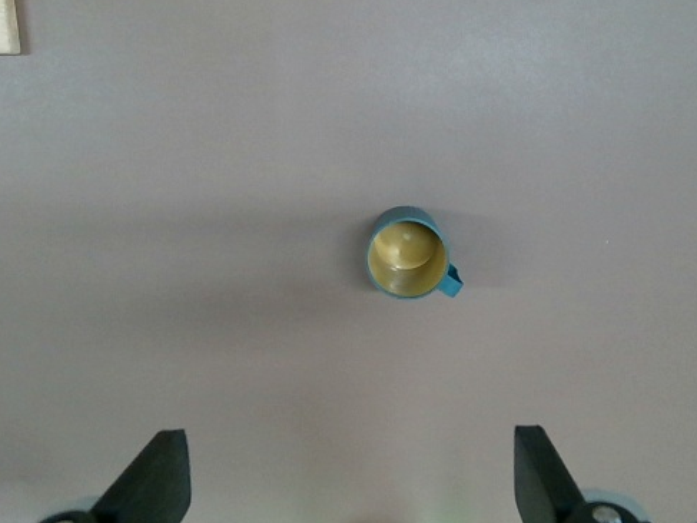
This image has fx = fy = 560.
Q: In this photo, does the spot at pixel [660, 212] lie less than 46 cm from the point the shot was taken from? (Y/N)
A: N
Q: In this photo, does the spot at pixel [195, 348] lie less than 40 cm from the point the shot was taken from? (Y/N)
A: N
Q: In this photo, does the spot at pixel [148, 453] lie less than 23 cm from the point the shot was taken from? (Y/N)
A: Y
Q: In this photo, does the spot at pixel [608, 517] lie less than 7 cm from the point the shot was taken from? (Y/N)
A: N
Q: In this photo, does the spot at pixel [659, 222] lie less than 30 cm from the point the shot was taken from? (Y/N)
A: N
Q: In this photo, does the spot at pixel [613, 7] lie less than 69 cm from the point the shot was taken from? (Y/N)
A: Y
